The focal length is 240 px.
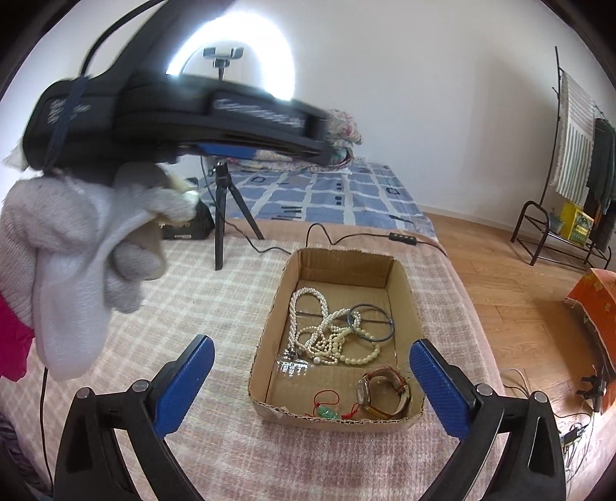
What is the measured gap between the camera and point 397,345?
11.65 inches

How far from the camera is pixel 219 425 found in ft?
0.68

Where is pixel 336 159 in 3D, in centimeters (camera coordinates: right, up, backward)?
(12.9, 52.5, -106.5)

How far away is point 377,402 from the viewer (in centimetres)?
23.1

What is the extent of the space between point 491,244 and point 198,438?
5.868 ft

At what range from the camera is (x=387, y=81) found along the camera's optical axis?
1124 mm

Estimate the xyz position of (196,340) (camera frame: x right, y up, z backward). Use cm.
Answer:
(-5.4, -3.5, -9.9)

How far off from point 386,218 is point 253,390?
0.62 metres

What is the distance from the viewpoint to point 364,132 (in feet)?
4.51

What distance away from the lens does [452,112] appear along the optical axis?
3.735 feet

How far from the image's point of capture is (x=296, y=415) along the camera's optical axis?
0.17 meters

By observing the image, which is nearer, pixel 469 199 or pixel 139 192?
pixel 139 192

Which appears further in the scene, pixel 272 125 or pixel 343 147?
pixel 343 147

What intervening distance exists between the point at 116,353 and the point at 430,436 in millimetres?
446

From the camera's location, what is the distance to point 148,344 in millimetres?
281

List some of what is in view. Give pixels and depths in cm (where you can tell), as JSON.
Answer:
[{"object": "pink-and-cream checked blanket", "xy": [216, 293], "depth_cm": 38.1}, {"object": "thin dark bangle", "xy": [379, 320]}, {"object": "cream bead bracelet", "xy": [360, 357]}]

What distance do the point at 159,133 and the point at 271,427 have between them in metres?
0.27

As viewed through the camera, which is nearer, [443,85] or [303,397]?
[303,397]
